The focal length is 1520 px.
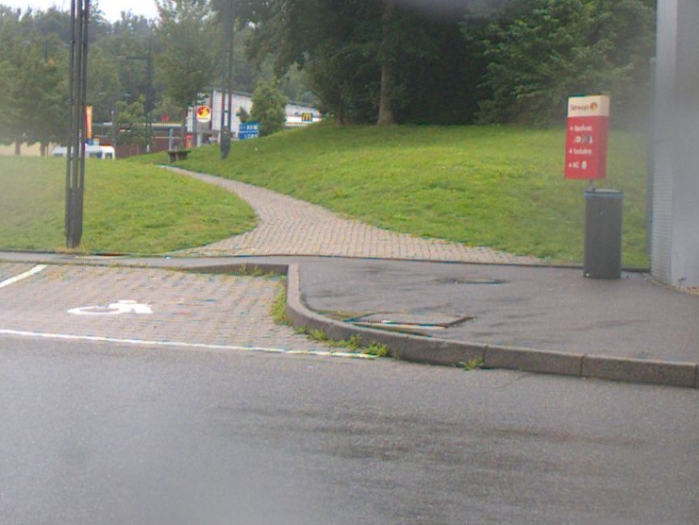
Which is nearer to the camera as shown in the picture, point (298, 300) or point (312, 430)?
point (312, 430)

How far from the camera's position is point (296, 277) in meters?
17.2

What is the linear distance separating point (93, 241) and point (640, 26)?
880 inches

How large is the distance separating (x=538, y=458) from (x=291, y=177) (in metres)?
29.0

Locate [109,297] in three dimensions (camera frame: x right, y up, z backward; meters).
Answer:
(-2.62, -0.38, -16.55)

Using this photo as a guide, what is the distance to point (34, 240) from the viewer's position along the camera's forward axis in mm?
24056

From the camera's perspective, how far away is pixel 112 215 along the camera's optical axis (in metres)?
25.6

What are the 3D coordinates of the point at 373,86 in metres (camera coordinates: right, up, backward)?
(0.80, 5.58, -50.71)

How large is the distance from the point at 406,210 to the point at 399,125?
757 inches

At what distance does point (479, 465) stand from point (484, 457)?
0.38 metres

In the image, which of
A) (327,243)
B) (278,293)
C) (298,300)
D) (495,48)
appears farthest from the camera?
(495,48)

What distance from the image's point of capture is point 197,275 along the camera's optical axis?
1901cm

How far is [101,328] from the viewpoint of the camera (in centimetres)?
1397

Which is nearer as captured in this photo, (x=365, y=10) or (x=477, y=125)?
(x=477, y=125)

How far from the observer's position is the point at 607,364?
430 inches

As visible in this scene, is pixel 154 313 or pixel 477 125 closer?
pixel 154 313

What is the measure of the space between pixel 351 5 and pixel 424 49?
222 inches

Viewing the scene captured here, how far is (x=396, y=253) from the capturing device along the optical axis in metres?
20.4

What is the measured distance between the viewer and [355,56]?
49.1m

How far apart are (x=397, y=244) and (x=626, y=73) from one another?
22.2m

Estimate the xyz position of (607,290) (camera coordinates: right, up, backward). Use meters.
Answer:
(2.63, -0.27, -16.04)

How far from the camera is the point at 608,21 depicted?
1648 inches

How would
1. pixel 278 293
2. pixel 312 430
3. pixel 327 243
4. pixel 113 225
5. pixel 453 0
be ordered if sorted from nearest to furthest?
pixel 312 430, pixel 278 293, pixel 327 243, pixel 113 225, pixel 453 0
